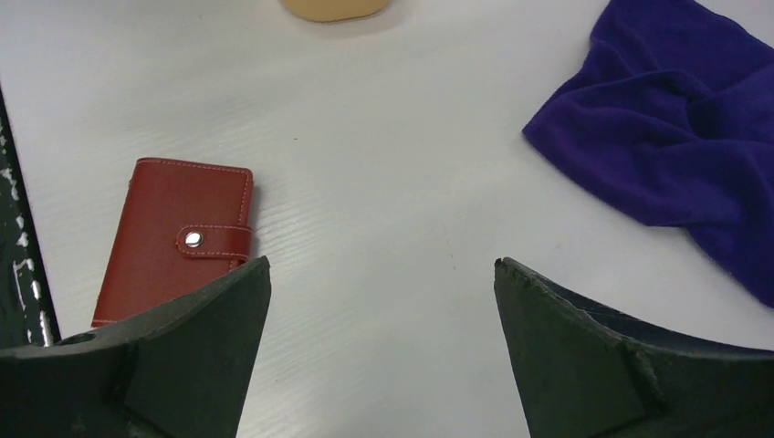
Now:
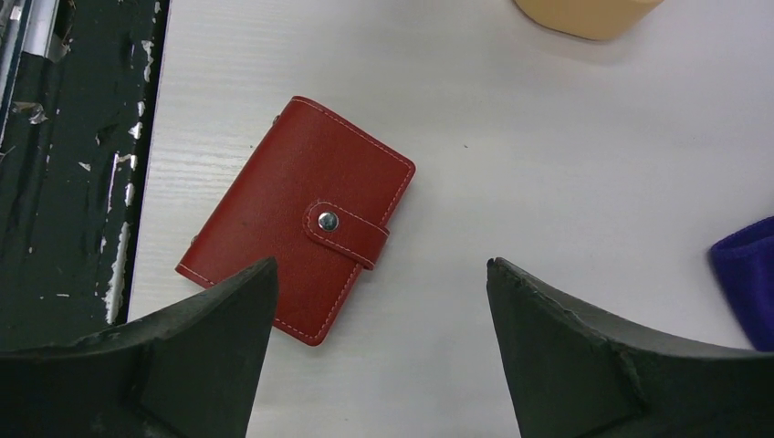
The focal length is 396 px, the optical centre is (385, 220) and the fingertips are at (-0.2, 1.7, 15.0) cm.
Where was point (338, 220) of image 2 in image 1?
[203, 235]
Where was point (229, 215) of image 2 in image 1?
[119, 269]
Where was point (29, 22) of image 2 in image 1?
out of view
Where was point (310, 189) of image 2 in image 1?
[173, 222]
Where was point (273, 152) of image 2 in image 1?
[136, 208]
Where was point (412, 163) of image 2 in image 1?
[247, 170]
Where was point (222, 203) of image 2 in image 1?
[110, 263]
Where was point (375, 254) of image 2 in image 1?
[245, 247]
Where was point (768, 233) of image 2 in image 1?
[554, 98]
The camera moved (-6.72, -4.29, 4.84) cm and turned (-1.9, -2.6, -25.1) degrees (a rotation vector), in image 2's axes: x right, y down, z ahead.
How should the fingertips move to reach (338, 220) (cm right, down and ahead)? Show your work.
Same point in image 1: (203, 235)
Lens distortion: small
With the camera's turn undone = (203, 235) rotated by (1.9, 2.6, 25.1) degrees = (237, 149)
Shift in x = 237 - 338 = -101 px
Pixels from centre = 237 - 385 = -148 px
Depth = (focal length * move right - pixels from centre * move ahead) / shift = (396 * (-6.72) - (-148) * 4.84) / (-101) = (-2661.12 - (-716.32)) / (-101) = -1944.8 / (-101) = 19.3 cm
Right of the camera = (x - centre x) * depth / focal length = (338 - 385) * 19.3 / 396 = -2.3 cm
Down from the camera = (y - centre y) * depth / focal length = (220 - 220) * 19.3 / 396 = 0.0 cm
From the fingertips = (right, down, depth) - fingertips = (-2.3, 0.0, 19.3) - (-0.2, 1.7, 15.0) = (-2.1, -1.7, 4.3) cm
Between the fingers? no
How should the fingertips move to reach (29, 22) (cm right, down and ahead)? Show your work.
Same point in image 1: out of view, so can't triangulate
Depth by eye ≈ 20.1 cm
Right of the camera = (x - centre x) * depth / focal length = (29 - 385) * 20.1 / 396 = -18.1 cm
Down from the camera = (y - centre y) * depth / focal length = (22 - 220) * 20.1 / 396 = -10.1 cm
From the fingertips = (right, down, depth) - fingertips = (-18.1, -10.1, 20.1) - (-0.2, 1.7, 15.0) = (-17.9, -11.8, 5.1) cm
Between the fingers? no
